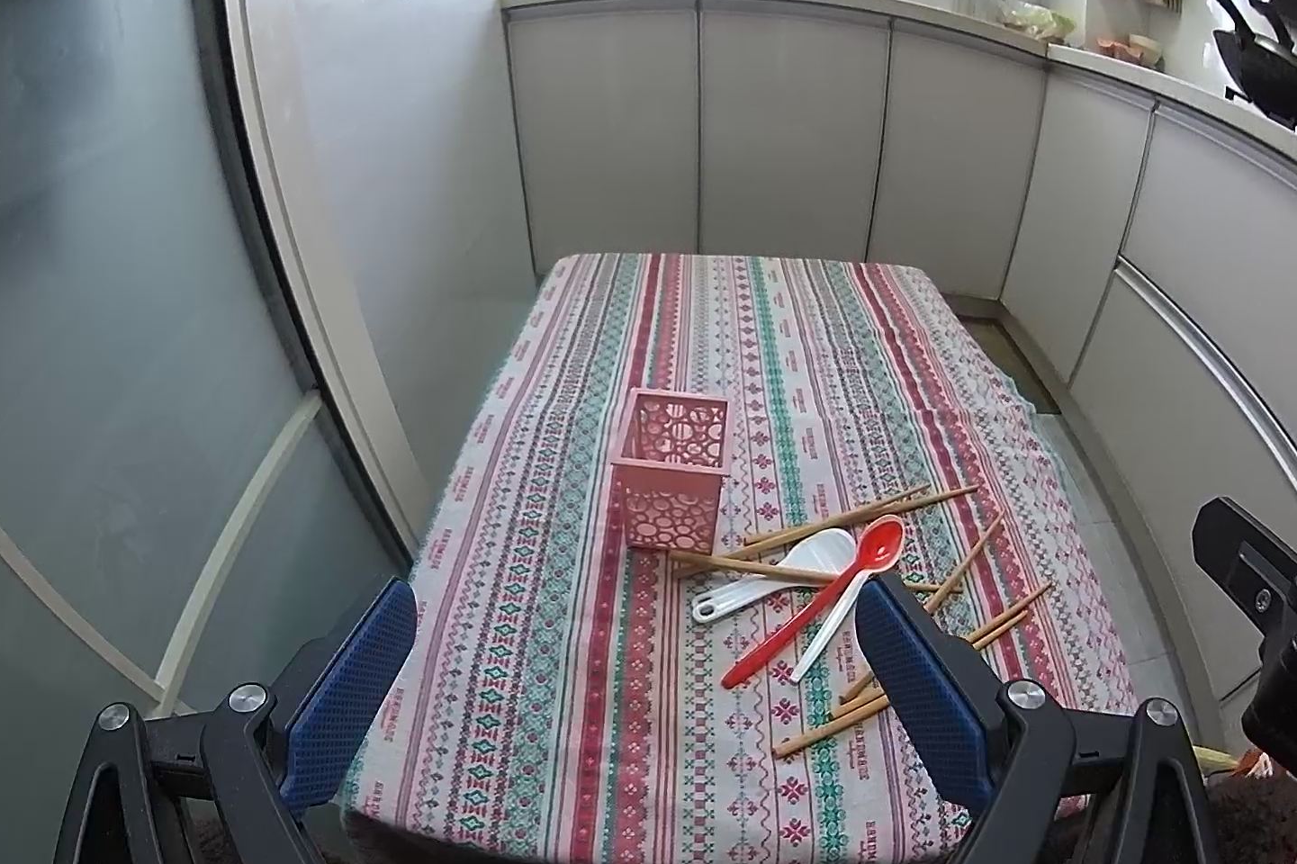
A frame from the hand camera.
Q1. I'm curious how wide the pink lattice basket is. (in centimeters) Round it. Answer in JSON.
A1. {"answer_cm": 7}

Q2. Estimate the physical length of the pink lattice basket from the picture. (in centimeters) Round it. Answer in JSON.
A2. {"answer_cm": 12}

